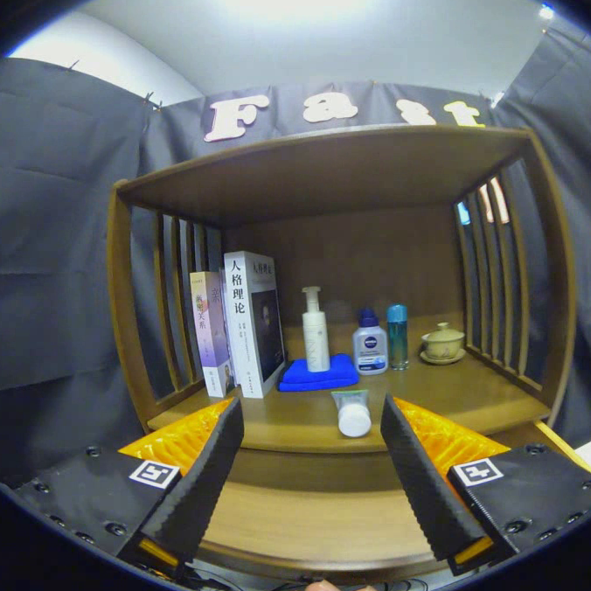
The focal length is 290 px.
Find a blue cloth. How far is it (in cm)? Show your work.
Position in the image: (299, 380)
Edges: (283, 378), (355, 368)
Size in the image = √((355 - 283)² + (378 - 368)²) = 73 px
True size ≈ 12.7 cm
Depth = focal length × true size / size in the image = 290 × 12.7 / 73 = 50.5 cm
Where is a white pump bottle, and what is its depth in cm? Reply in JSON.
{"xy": [315, 334], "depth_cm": 51.9}
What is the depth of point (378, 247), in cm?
60.2
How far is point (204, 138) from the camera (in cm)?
123.0
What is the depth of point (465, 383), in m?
0.395
